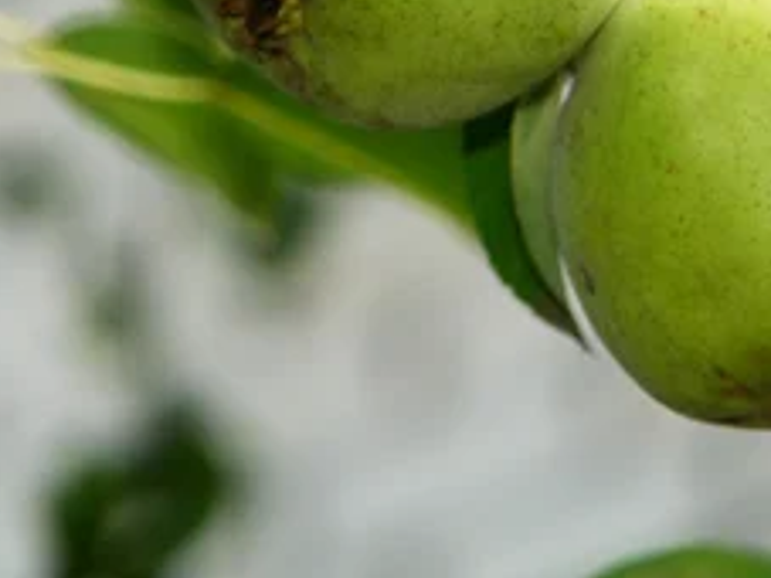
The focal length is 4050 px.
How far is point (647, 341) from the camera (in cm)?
45.7
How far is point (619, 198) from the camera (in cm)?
45.6
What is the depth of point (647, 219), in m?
0.454
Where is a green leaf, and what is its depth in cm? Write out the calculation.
Position in the image: (236, 96)
Opposite edges: (25, 49), (463, 188)
Apparent size = √((463 − 25)² + (188 − 49)²) = 460 px
Physical size ≈ 7.5 cm
Distance from the camera = focal length × physical size ÷ apparent size = 4050 × 7.5 ÷ 460 = 66.0 cm
